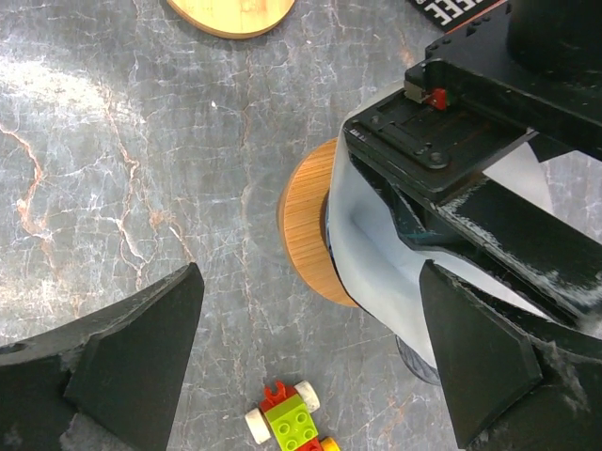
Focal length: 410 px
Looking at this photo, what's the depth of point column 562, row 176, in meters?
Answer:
0.480 meters.
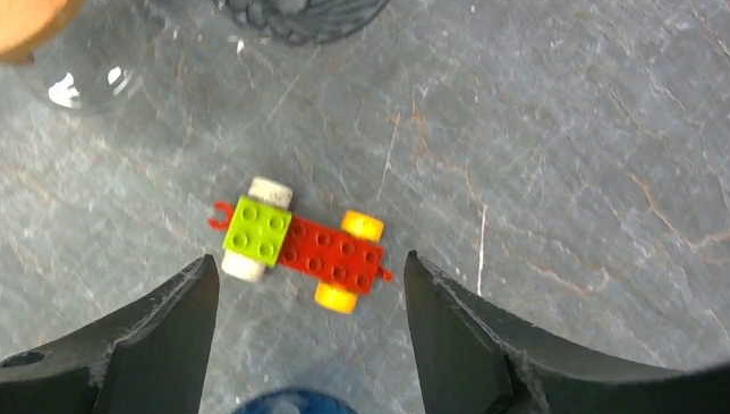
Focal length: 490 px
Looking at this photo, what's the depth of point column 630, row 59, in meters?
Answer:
0.382 meters.
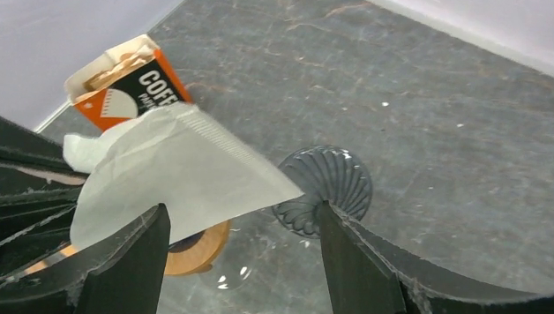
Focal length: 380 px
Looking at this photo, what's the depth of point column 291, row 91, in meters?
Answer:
0.593 meters.
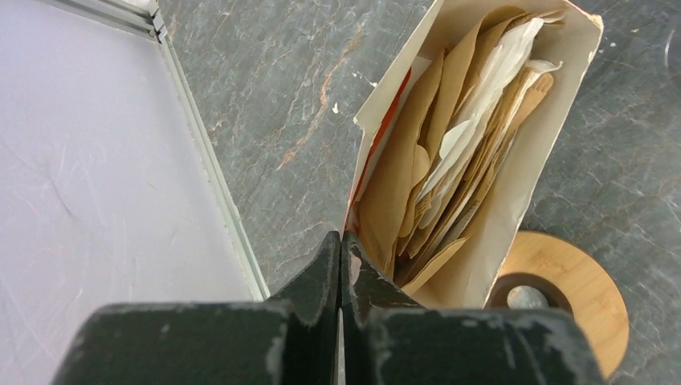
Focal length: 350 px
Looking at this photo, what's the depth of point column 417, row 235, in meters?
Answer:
0.150 meters.
